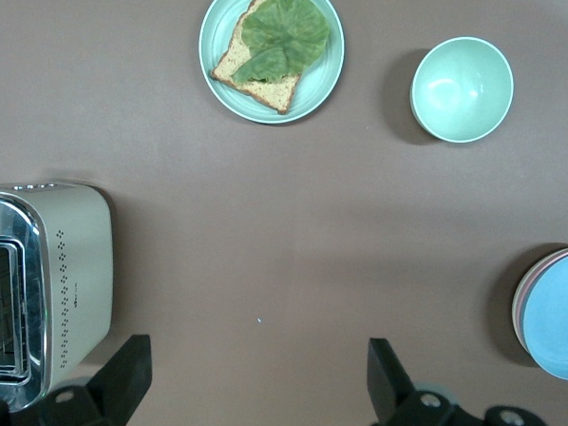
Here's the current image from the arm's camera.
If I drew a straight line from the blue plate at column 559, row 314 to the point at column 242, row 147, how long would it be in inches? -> ~21.5 inches.
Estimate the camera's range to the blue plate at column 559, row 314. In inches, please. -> ~22.0 inches.
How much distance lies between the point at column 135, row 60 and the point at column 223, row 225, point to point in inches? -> ~10.6 inches.
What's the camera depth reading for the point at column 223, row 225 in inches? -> ~21.9 inches.
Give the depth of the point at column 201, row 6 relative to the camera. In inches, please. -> ~20.4 inches.
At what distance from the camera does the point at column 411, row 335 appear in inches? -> ~22.9 inches.
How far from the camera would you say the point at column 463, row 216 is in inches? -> ~22.0 inches.
